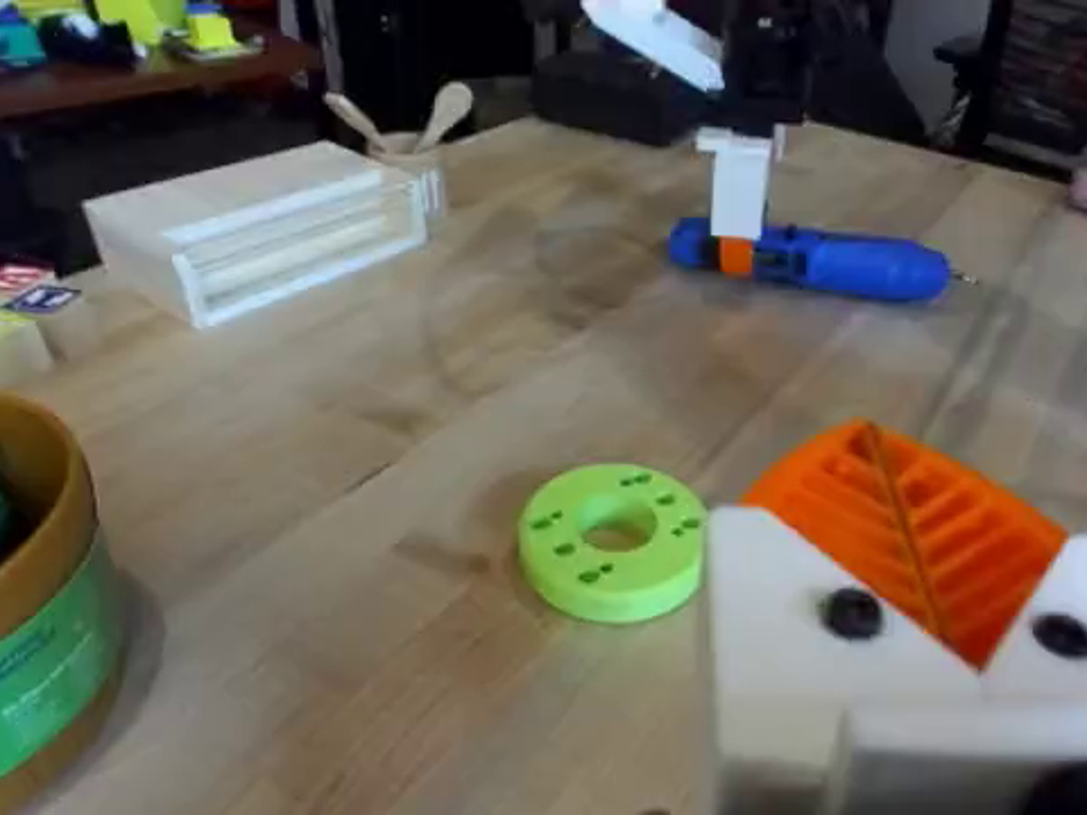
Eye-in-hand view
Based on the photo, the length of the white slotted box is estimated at 23.7 centimeters.
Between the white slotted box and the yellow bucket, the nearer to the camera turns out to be the yellow bucket.
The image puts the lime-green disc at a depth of 39.8 centimeters.
